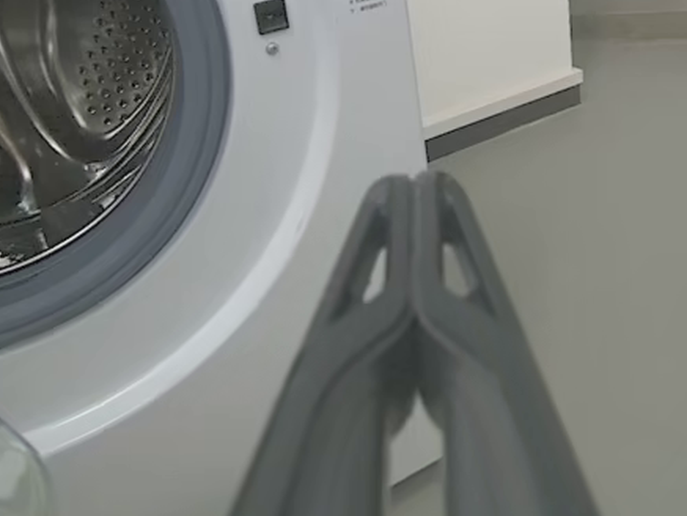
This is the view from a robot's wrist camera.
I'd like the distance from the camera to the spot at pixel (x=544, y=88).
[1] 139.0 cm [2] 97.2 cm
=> [1] 139.0 cm
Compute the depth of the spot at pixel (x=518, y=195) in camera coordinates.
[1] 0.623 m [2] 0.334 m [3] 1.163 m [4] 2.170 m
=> [3] 1.163 m
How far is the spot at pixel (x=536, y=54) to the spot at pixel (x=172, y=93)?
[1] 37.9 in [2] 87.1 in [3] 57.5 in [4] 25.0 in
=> [1] 37.9 in
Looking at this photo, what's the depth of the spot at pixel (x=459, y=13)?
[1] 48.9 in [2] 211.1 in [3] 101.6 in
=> [1] 48.9 in
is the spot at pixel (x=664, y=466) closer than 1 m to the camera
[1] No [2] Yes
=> [2] Yes
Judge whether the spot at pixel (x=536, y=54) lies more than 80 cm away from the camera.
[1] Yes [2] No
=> [1] Yes
